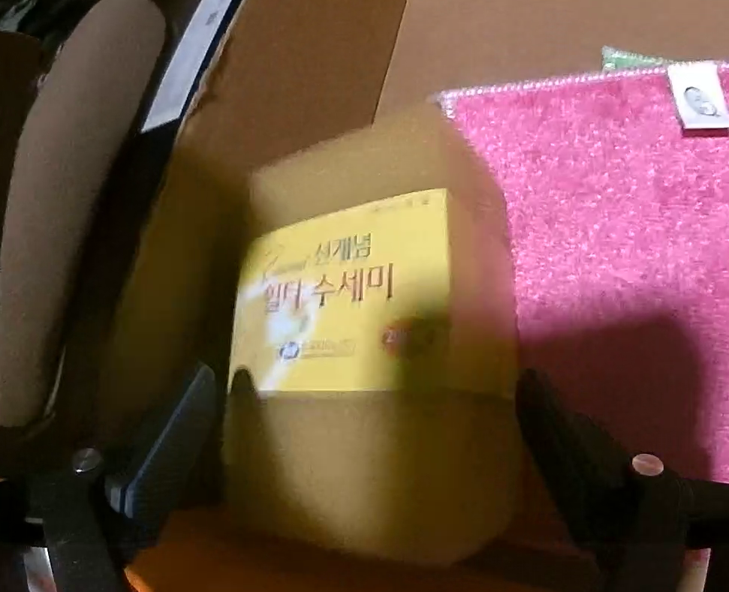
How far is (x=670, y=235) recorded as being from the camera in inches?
4.87

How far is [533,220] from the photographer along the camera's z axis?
0.502 ft

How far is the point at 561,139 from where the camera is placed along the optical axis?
0.153m

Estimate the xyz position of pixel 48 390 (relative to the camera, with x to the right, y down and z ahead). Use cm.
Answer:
(-45.1, 15.0, 54.4)

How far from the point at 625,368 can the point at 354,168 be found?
0.332ft

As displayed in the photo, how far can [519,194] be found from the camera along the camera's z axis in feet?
0.520

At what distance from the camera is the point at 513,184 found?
16.0 centimetres

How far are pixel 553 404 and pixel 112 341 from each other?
0.385ft

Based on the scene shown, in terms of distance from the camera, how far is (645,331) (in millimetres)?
123

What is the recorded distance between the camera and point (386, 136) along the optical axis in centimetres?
11.9

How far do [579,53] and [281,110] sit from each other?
129mm

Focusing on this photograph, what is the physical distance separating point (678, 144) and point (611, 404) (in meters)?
0.090

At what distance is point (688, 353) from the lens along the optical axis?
0.114m

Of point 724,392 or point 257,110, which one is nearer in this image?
point 724,392

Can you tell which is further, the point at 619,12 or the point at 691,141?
the point at 619,12

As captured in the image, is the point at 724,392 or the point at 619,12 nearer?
the point at 724,392

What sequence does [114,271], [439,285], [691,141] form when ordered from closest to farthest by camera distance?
1. [439,285]
2. [691,141]
3. [114,271]

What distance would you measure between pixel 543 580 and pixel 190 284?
0.501ft

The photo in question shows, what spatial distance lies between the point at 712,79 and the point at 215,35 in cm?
66.2

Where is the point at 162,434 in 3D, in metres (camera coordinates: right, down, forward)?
(-0.039, 0.028, 0.083)

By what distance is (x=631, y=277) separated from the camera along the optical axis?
129mm

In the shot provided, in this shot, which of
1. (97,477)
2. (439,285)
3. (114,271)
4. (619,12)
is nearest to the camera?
(97,477)

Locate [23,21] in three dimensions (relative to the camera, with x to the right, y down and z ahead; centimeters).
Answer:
(-57.1, -43.2, 50.5)
